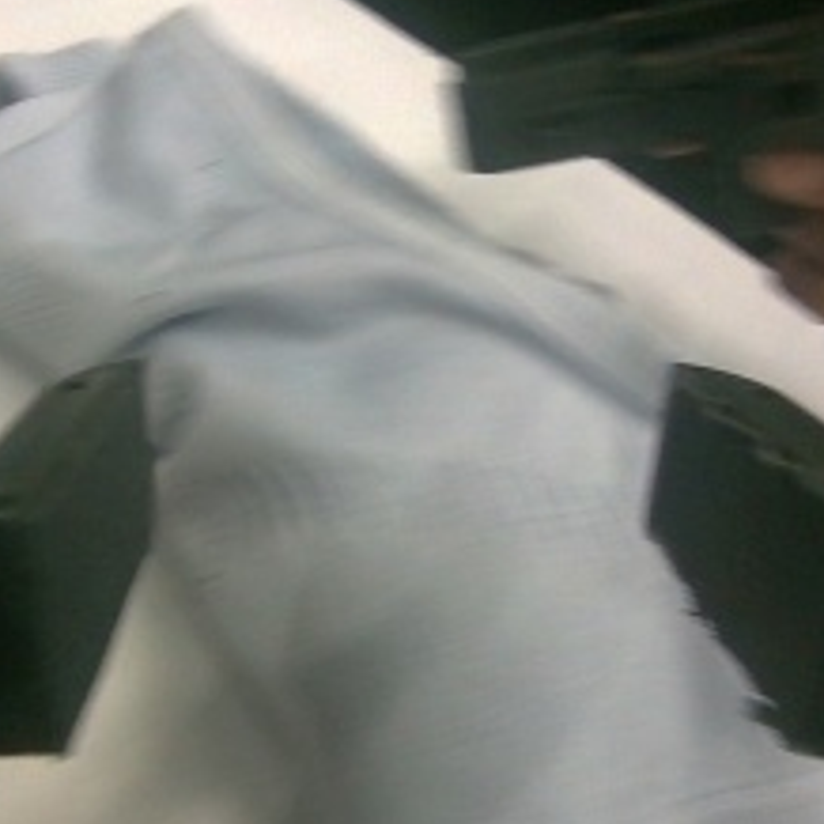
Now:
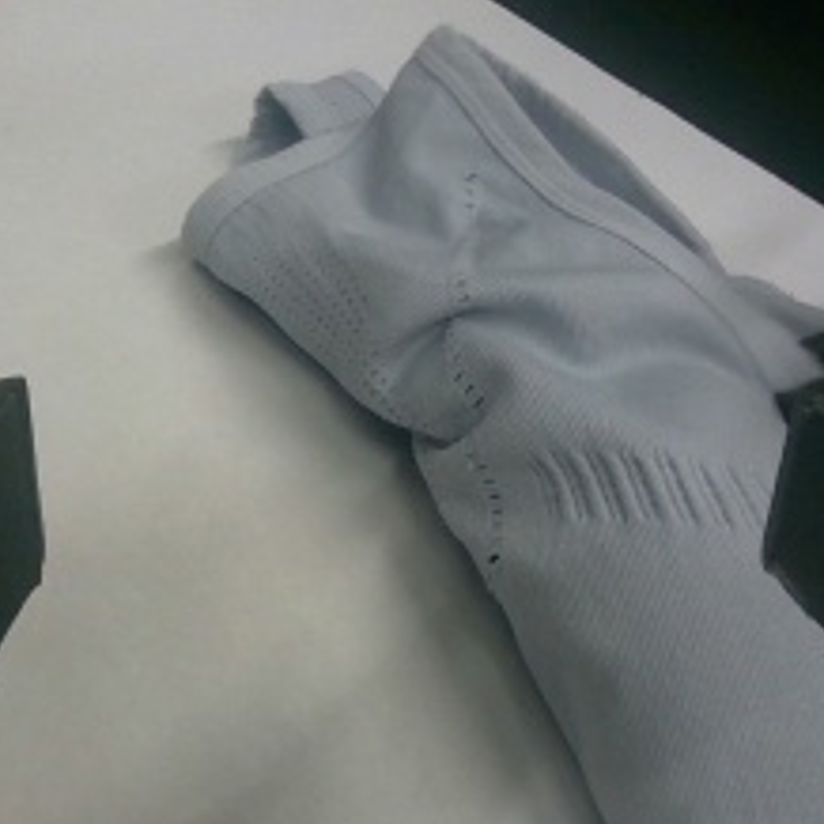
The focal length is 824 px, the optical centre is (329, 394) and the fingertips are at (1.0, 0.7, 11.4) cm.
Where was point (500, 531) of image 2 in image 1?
[211, 549]
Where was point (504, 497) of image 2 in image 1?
[214, 511]
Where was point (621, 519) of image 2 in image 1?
[326, 532]
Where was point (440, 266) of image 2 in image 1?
[152, 257]
